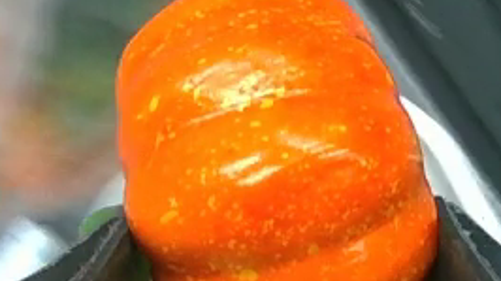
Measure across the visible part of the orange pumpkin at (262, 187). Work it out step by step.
True span ≈ 5.0 cm
Edge pixels: (138, 239), (411, 127)
Span in the image = √((411 − 138)² + (239 − 127)²) = 295 px
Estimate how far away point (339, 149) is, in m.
0.12
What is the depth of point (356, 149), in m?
0.12
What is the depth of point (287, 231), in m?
0.12
